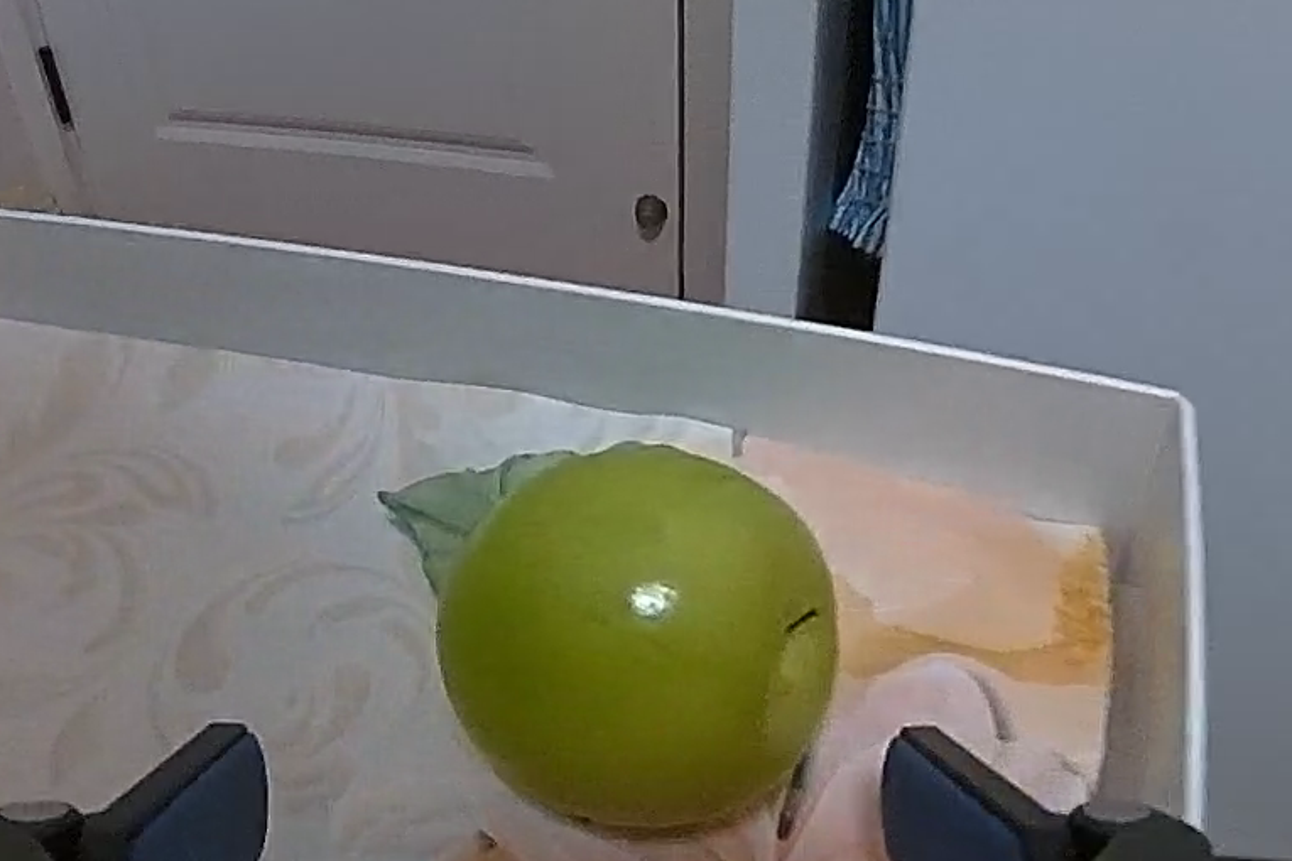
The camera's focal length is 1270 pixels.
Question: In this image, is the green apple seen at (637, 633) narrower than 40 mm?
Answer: no

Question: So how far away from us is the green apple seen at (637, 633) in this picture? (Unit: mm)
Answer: 152

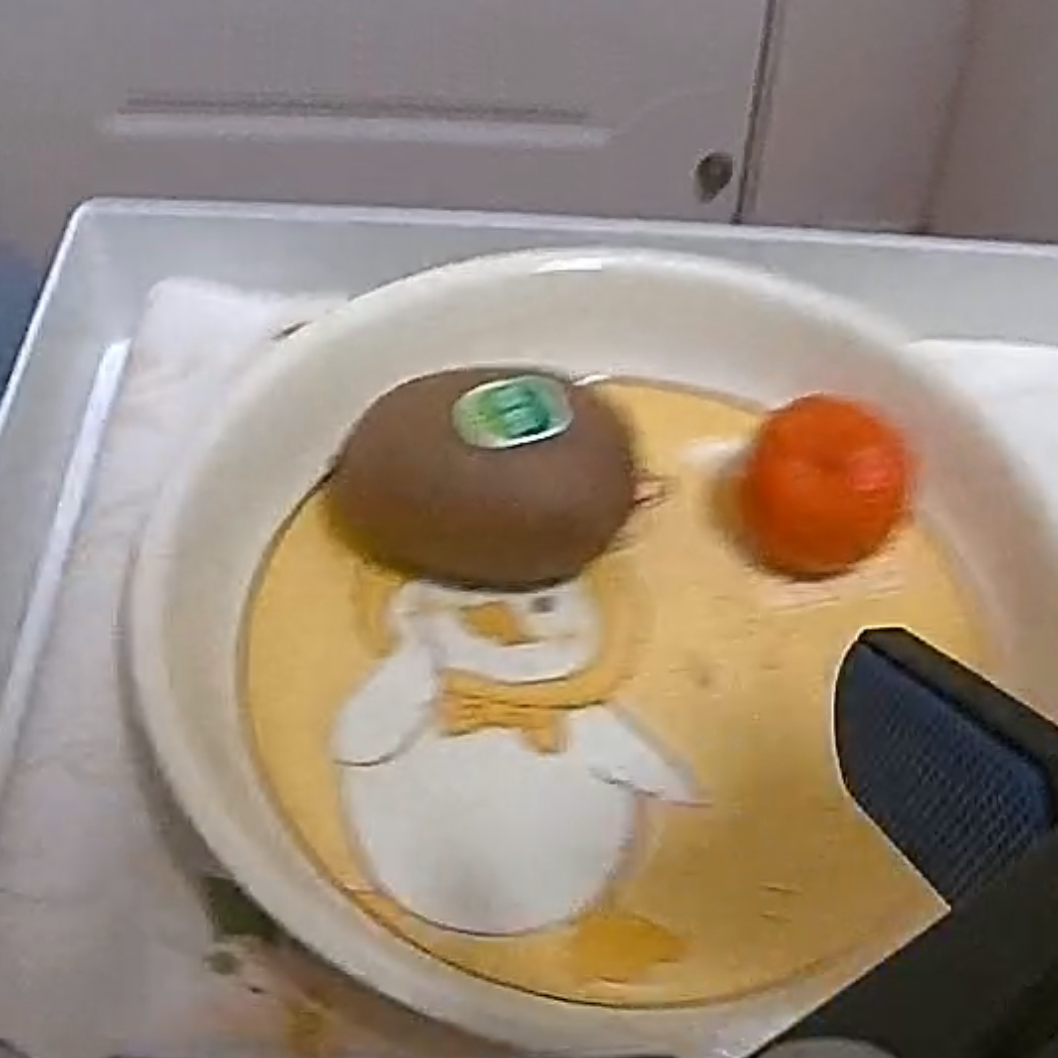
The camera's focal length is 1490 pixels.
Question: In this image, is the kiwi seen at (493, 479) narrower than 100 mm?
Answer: yes

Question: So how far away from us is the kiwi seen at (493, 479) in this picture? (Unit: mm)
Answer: 296

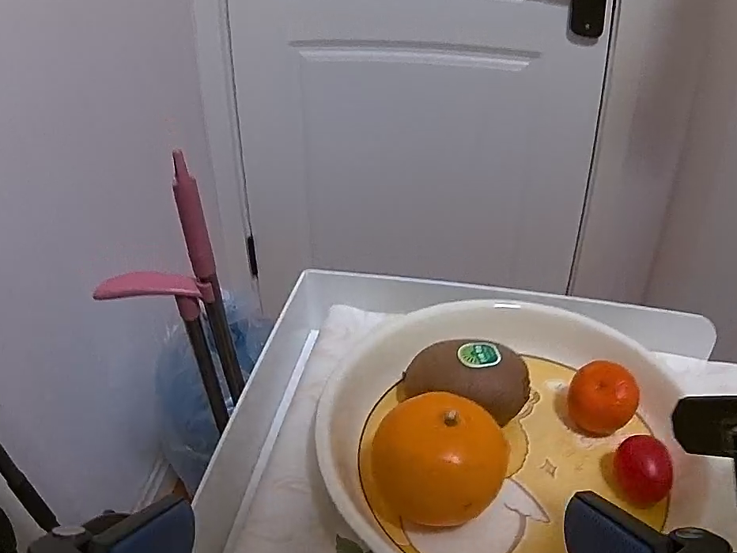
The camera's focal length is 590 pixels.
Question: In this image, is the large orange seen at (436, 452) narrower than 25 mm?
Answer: no

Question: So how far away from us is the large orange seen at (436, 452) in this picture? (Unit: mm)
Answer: 233

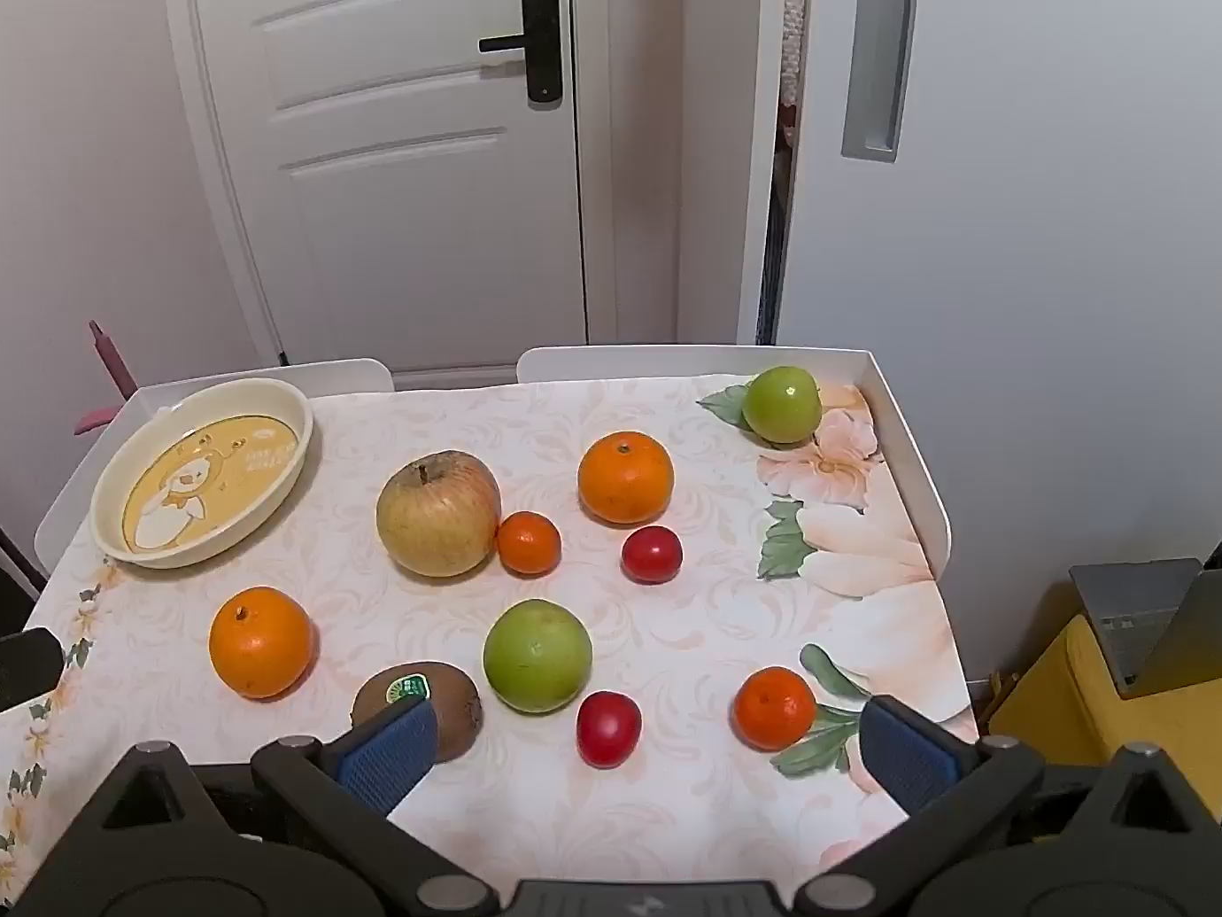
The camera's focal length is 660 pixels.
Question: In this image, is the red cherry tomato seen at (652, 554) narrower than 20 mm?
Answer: no

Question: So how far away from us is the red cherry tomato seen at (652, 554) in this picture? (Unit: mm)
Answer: 358

